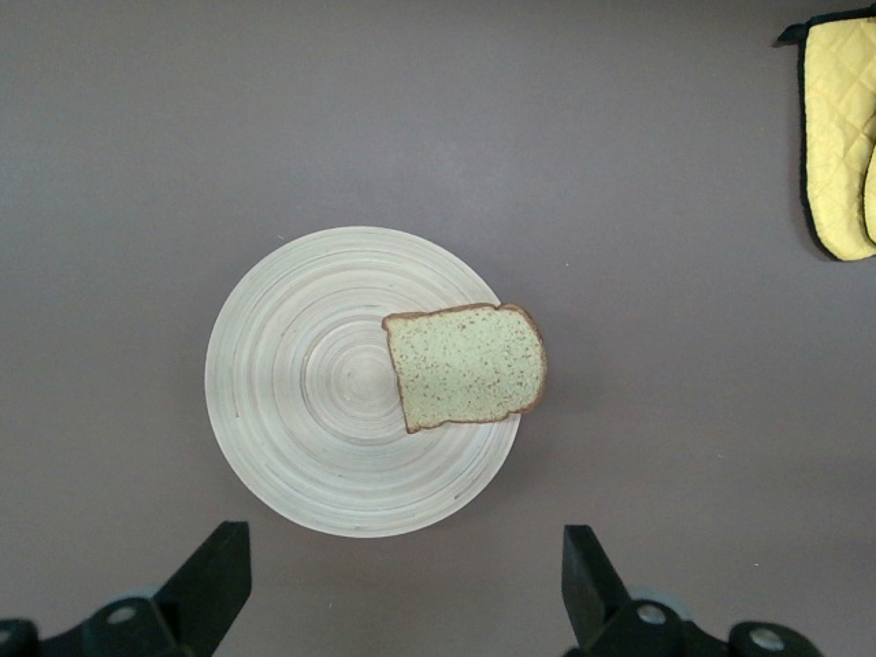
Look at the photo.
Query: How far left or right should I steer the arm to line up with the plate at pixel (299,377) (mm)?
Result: Maybe 131 mm to the left.
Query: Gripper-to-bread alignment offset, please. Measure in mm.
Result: Shift 35 mm to the right and 8 mm up.
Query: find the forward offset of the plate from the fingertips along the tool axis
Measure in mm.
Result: It's 357 mm.
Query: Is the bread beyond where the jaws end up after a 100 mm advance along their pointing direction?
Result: yes
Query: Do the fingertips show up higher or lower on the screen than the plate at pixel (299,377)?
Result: The fingertips are lower in the shot.
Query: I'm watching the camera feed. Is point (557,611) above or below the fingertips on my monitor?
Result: In the shot, point (557,611) is below the fingertips.
